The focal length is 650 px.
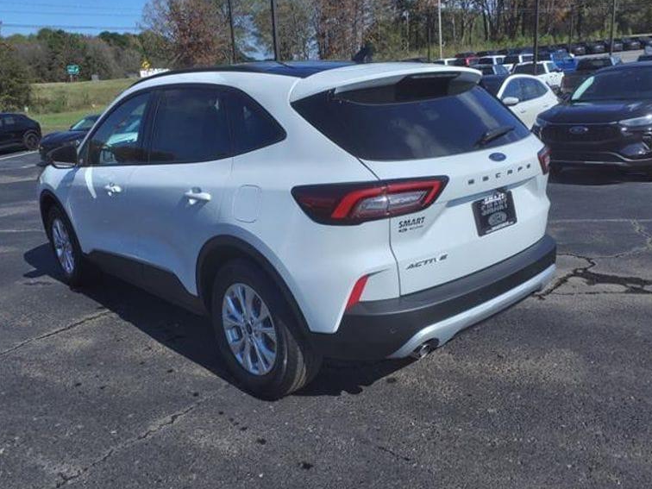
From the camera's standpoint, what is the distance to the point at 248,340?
370 cm

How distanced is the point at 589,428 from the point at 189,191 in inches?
97.8

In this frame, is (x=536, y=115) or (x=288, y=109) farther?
(x=536, y=115)

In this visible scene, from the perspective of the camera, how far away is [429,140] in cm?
325

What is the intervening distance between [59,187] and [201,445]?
10.5 ft

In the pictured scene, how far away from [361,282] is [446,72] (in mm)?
1336

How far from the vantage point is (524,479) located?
2.84 m

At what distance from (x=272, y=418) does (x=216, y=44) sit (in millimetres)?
39899

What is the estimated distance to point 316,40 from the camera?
4355 centimetres

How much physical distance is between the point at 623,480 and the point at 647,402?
2.43ft

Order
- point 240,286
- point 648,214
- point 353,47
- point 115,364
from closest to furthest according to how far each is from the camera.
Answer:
point 240,286 → point 115,364 → point 648,214 → point 353,47

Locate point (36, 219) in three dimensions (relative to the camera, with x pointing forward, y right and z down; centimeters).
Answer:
(1006, -443, -38)

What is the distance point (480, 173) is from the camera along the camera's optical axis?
10.8ft

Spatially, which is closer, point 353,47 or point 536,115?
point 536,115

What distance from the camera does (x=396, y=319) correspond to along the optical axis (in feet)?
9.92

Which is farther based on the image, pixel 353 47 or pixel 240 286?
pixel 353 47

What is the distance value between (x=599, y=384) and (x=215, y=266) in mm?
2250

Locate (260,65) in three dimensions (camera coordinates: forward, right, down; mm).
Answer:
(3958, -394, -1081)

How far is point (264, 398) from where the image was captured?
371 cm

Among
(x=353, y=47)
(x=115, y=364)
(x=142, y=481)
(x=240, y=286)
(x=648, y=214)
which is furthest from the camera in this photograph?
(x=353, y=47)

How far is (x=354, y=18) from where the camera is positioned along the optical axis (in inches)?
1716

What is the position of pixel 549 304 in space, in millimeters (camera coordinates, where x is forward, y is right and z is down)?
(4822, 1654, 446)

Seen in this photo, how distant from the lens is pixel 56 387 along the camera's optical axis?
4.07 m
